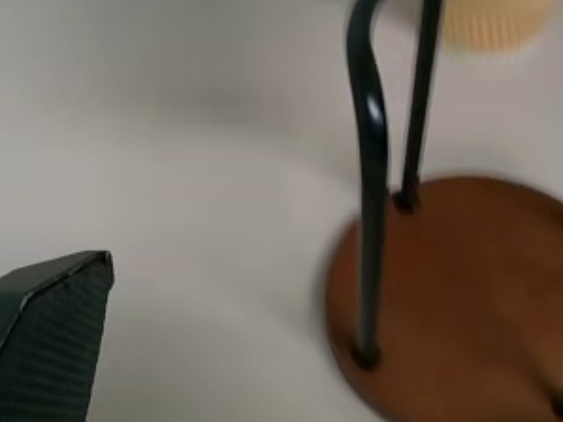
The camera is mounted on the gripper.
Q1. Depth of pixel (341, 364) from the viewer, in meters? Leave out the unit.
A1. 0.247

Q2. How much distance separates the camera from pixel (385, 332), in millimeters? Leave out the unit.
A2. 251

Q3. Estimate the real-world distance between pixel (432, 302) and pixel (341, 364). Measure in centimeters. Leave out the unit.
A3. 3.8

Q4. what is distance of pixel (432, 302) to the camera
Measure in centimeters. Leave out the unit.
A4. 25.7

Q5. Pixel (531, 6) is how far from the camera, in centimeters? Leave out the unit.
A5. 30.4

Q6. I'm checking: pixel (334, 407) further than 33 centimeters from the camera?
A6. No.

